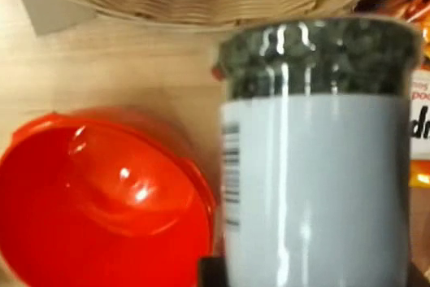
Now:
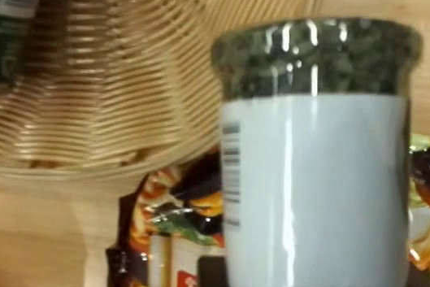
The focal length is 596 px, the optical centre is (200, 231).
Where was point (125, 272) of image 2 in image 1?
hidden
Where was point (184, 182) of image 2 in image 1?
hidden
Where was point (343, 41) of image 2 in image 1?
moved
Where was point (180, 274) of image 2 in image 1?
hidden
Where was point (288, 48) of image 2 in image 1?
moved
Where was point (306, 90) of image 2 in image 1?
moved
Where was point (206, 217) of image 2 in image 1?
hidden
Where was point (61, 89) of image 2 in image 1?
out of view
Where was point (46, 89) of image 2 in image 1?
out of view
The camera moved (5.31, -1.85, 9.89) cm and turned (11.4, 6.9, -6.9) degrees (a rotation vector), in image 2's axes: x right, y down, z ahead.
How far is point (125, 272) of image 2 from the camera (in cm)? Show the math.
Match in image 1: hidden, so can't triangulate
Depth: about 25.2 cm
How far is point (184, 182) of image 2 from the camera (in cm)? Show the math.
Match in image 1: hidden, so can't triangulate
Depth: about 23.2 cm
